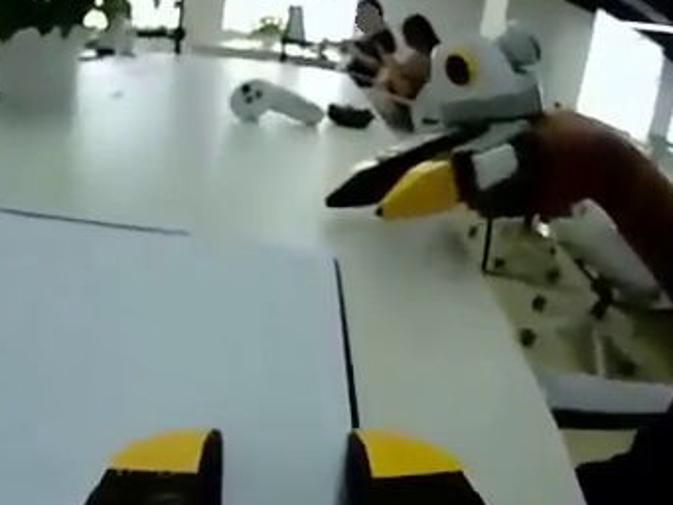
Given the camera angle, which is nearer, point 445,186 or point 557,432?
point 557,432

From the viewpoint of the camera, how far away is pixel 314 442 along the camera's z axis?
0.130 m

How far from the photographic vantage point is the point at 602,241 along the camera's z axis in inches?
48.81

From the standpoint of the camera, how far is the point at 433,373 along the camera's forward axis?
179mm

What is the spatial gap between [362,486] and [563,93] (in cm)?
561.6

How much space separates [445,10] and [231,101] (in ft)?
16.875

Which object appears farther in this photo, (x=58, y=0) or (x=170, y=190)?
(x=58, y=0)

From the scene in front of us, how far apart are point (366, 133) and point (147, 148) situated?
0.326m

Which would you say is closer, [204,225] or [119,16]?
[204,225]

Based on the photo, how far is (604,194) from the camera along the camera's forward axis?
27.9 centimetres

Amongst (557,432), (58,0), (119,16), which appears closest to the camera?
(557,432)

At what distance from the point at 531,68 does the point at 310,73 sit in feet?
3.882

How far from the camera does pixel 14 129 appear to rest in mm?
384

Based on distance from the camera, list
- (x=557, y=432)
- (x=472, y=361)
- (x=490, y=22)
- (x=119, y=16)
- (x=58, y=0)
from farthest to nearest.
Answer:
(x=490, y=22) > (x=119, y=16) > (x=58, y=0) > (x=472, y=361) > (x=557, y=432)

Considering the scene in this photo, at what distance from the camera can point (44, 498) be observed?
0.081 metres

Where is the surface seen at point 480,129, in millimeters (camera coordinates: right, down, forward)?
(108, -90, 288)

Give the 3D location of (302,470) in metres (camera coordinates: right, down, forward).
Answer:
(-0.009, 0.069, 0.120)

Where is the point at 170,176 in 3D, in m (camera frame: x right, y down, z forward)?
(-0.133, -0.063, 0.317)

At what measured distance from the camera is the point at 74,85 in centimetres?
52.0

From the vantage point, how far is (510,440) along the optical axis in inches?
5.90

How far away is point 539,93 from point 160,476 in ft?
1.045

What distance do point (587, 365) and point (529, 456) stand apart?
1633mm

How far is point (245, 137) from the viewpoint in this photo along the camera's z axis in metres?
0.465
